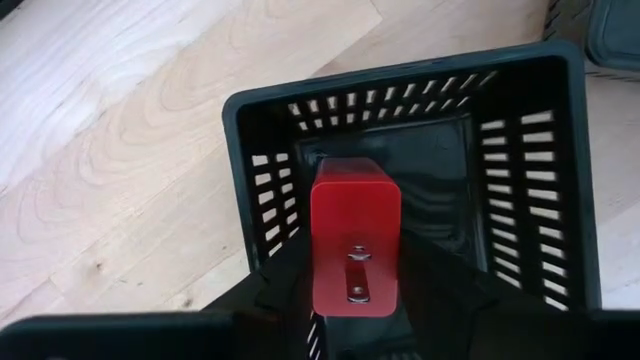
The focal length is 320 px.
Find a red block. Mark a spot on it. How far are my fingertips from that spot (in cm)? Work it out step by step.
Where the fingertips would meet: pixel (352, 239), depth ≈ 11.0 cm
Red block: pixel (356, 230), depth ≈ 9.9 cm
Ahead = object depth - fingertip depth = 9.9 - 11.0 = -1.1 cm
Right of the fingertips ≈ 0.0 cm
Down from the fingertips ≈ -0.5 cm
Distance = √(ahead² + right² + down²) = √((-1.1)² + 0.0² + (-0.5)²) = 1.2 cm
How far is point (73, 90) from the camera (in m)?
0.158
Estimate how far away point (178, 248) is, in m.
0.166
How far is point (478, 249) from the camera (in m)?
0.156
